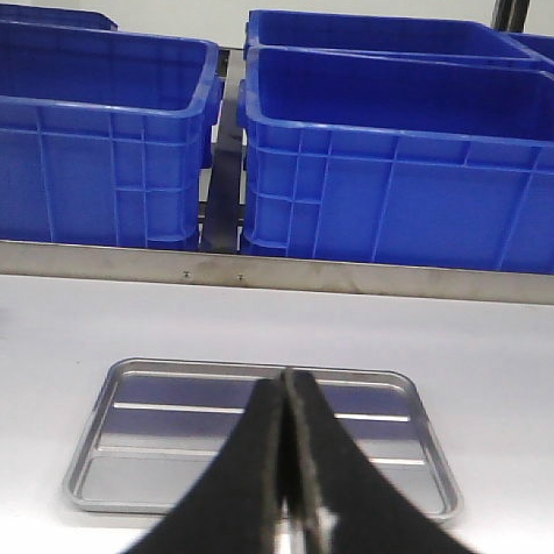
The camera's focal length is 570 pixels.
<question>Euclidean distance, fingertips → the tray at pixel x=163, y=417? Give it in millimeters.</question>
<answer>310 mm.</answer>
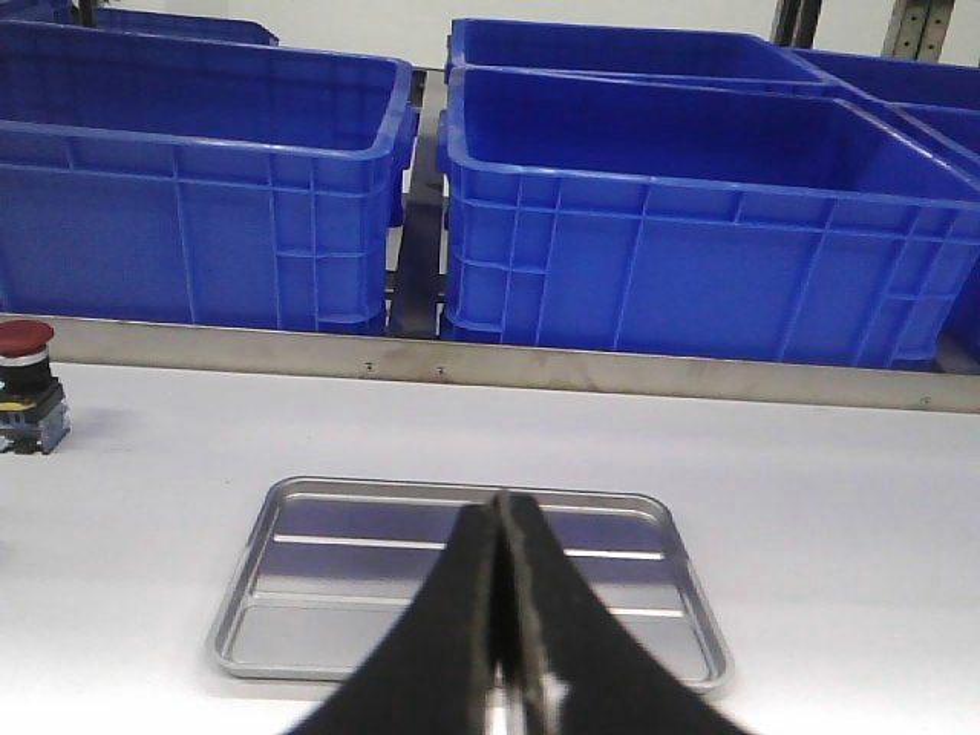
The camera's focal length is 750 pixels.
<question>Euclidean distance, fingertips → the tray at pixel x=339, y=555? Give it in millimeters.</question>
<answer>310 mm.</answer>
